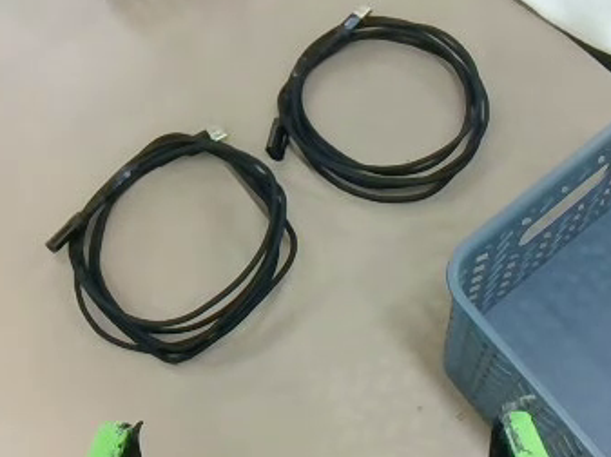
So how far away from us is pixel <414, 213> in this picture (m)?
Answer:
0.468 meters.
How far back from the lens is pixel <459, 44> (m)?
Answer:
It's 0.515 meters away.
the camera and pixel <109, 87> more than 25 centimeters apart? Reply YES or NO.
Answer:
YES
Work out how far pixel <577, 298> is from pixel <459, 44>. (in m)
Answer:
Somewhere around 0.226 meters.
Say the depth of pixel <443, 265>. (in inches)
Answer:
Around 17.6 inches.
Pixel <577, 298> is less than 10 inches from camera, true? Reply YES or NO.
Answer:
NO
